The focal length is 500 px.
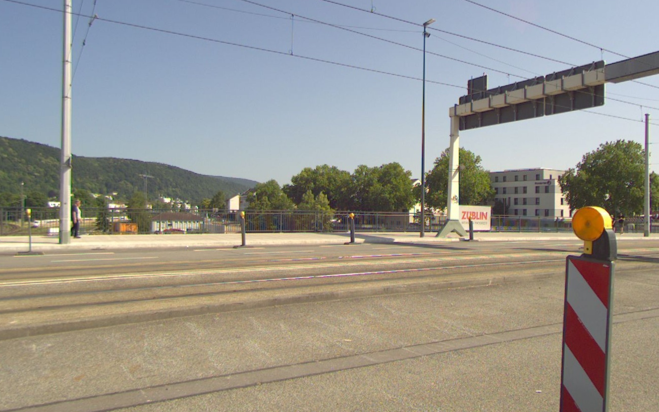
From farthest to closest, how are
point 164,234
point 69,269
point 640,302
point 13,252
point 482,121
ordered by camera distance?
point 482,121 > point 164,234 > point 13,252 > point 69,269 > point 640,302

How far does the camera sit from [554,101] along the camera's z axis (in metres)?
25.3

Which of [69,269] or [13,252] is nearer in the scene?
[69,269]

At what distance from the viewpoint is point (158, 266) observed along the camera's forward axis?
975 centimetres

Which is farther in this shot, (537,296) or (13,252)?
(13,252)

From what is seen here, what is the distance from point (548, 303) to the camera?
7500mm

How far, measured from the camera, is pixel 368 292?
7.77 metres

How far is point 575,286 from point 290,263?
7604 millimetres

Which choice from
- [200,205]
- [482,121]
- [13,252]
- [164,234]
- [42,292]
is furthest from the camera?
[482,121]

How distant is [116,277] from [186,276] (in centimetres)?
113

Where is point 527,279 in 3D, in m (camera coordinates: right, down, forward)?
(3.75, 1.35, 9.52)

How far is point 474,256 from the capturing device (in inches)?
494

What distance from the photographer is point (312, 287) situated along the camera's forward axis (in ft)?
24.3

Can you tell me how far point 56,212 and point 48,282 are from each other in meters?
18.2

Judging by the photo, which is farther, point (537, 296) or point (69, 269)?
point (69, 269)

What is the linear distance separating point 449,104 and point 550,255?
737 inches

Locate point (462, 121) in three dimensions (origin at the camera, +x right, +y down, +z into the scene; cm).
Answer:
(814, -495, 3060)

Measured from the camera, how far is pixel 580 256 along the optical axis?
3.04m

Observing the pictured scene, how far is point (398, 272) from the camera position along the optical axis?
358 inches

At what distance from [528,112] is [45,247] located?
76.8 feet

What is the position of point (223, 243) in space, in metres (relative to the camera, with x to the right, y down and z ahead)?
(-4.42, 1.49, 20.60)

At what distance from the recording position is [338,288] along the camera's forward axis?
7539 millimetres

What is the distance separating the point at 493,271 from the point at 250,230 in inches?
735
